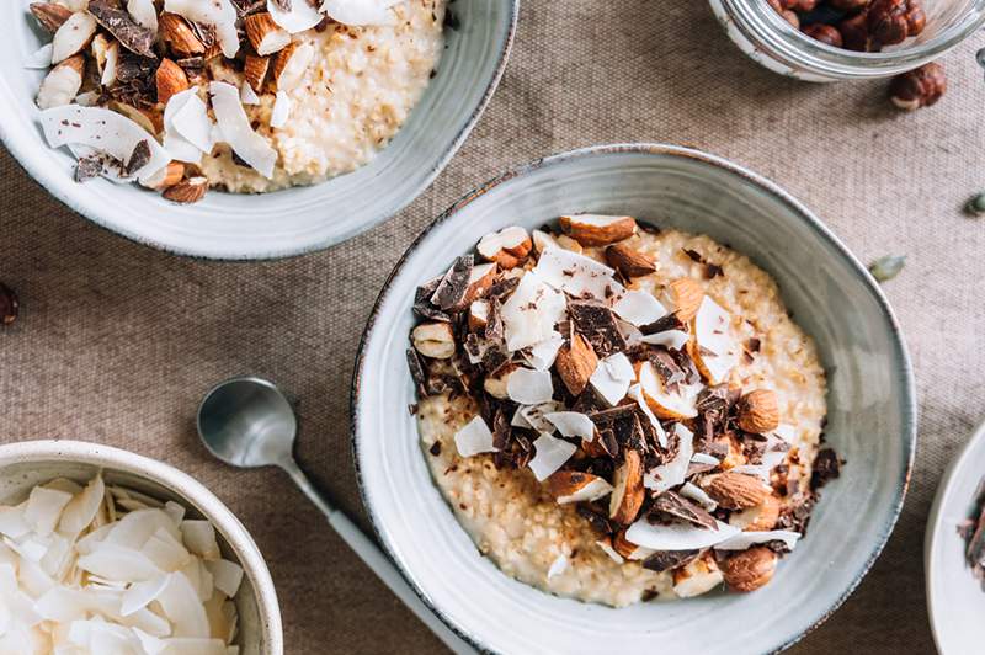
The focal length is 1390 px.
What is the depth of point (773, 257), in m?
0.439
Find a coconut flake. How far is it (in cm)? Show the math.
Location: (102, 134)
Opposite edges: (41, 113), (170, 158)
Apparent size = √((170 - 41)² + (158 - 113)²) = 137 px
Real size ≈ 4.1 cm
Distance = focal length × real size / apparent size = 1390 × 4.1 / 137 = 41.6 cm
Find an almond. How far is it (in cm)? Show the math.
Location: (599, 228)
Opposite edges: (562, 228), (635, 229)
Apparent size = √((635 - 562)² + (229 - 228)²) = 73 px
Real size ≈ 2.3 cm
Distance = focal length × real size / apparent size = 1390 × 2.3 / 73 = 43.8 cm
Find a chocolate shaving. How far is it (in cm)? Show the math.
Location: (680, 511)
Opposite edges: (654, 502), (717, 523)
Apparent size = √((717 - 654)² + (523 - 502)²) = 66 px
Real size ≈ 1.9 cm
Distance = focal length × real size / apparent size = 1390 × 1.9 / 66 = 40.0 cm
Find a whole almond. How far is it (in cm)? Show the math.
Location: (736, 490)
Opposite edges: (704, 486), (768, 493)
Apparent size = √((768 - 704)² + (493 - 486)²) = 64 px
Real size ≈ 1.9 cm
Distance = focal length × real size / apparent size = 1390 × 1.9 / 64 = 41.3 cm
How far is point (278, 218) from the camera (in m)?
0.432
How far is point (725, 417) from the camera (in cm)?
41.5
